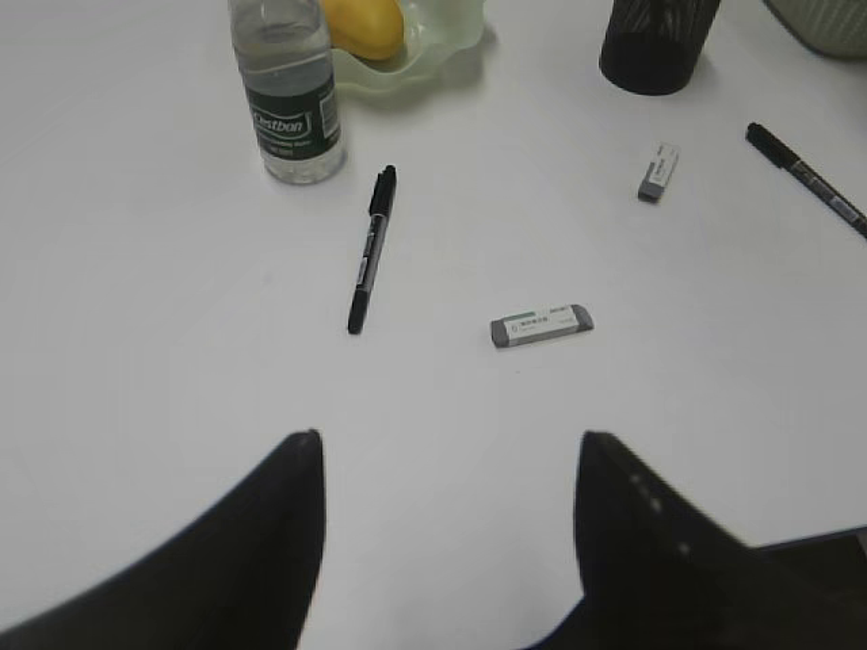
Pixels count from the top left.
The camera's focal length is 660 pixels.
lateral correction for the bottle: left: 9.6 cm
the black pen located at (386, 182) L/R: left
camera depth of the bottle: 38.9 cm
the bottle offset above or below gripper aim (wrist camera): up: 8.0 cm
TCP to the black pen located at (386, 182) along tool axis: 36.9 cm
